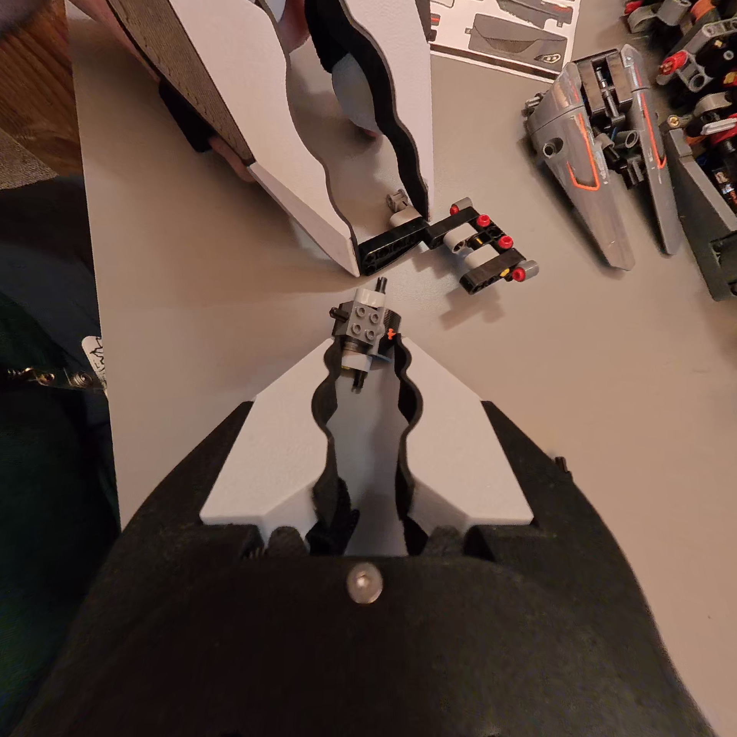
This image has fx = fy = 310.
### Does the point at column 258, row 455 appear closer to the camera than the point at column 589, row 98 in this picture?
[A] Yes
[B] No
A

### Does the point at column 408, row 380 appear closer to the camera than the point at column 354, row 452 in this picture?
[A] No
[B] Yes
B

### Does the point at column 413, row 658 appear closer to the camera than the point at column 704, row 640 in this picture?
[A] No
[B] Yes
B

